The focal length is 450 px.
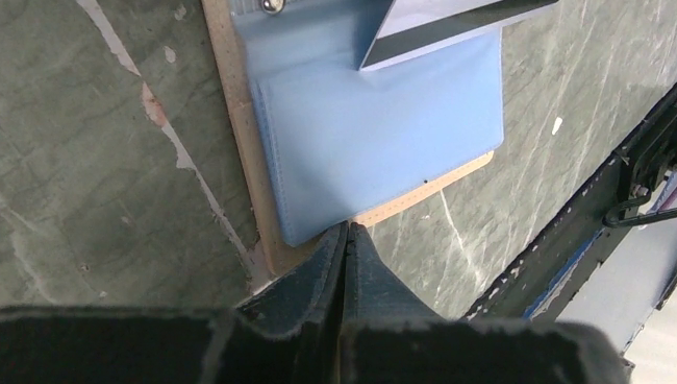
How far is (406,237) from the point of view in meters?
0.184

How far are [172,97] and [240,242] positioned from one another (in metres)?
0.047

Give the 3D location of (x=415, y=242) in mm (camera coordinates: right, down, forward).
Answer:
(33, 21, 189)

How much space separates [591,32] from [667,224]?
0.446 meters

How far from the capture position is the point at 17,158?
0.295 ft

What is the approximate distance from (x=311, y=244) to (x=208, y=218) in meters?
0.035

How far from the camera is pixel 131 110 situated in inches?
3.90

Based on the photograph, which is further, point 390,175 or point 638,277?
point 638,277

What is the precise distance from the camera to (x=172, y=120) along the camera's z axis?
0.346 feet

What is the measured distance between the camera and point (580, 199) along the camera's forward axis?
11.72 inches

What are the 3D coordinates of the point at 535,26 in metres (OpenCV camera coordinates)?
(0.084, -0.070, 0.183)

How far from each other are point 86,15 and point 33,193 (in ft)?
0.122

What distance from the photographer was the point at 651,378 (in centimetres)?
129.3

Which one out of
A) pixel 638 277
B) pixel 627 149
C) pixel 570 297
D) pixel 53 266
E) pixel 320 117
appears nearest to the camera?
pixel 53 266

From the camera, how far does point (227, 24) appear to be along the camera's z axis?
102mm

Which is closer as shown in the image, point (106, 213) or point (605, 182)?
point (106, 213)

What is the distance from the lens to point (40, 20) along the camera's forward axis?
83 mm

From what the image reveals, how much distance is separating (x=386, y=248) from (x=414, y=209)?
19 mm

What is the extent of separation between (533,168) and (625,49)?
0.099 metres

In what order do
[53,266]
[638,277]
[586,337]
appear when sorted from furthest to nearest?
[638,277], [53,266], [586,337]

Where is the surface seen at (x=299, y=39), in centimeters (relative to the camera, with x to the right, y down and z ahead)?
(-1.0, -3.8, 11.2)

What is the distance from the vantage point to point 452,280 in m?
0.224
